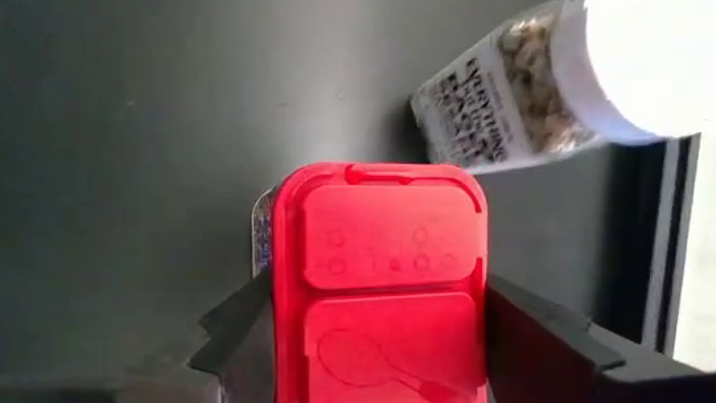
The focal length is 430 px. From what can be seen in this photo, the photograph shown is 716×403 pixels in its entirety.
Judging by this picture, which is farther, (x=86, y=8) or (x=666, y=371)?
(x=86, y=8)

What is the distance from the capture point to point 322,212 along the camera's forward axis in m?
0.082

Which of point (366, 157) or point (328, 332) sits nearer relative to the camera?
point (328, 332)

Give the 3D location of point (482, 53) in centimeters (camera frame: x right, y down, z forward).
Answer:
(4.0, -4.8, 14.1)

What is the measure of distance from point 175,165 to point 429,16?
13.7 cm

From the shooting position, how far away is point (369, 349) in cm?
8.3

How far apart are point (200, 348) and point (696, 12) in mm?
124

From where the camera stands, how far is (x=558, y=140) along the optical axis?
127mm

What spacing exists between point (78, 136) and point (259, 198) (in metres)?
0.079

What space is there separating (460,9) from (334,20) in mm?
63

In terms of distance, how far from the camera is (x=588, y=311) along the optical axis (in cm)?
22.0

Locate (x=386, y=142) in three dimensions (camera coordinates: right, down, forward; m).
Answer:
(0.013, -0.028, 0.202)

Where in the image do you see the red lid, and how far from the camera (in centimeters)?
(382, 278), 8.4 centimeters

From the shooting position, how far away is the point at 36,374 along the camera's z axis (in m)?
0.166

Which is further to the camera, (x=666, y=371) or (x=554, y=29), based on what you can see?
(x=554, y=29)

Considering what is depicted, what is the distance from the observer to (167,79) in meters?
0.183

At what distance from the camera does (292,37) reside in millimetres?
195

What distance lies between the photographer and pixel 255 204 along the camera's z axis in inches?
7.33
